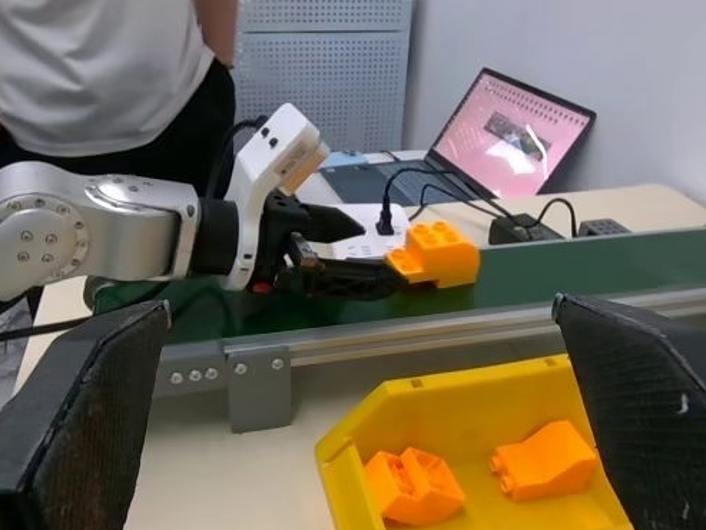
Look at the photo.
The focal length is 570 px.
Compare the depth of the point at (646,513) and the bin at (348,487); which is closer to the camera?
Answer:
point at (646,513)
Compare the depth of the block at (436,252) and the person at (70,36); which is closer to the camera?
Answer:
block
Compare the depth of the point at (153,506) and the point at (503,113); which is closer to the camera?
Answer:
point at (153,506)
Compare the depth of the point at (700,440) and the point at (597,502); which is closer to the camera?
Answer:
point at (700,440)
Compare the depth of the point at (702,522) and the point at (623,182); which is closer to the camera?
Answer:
point at (702,522)
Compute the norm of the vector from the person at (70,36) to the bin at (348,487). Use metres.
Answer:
0.70
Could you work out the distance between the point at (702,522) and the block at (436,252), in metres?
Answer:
0.34
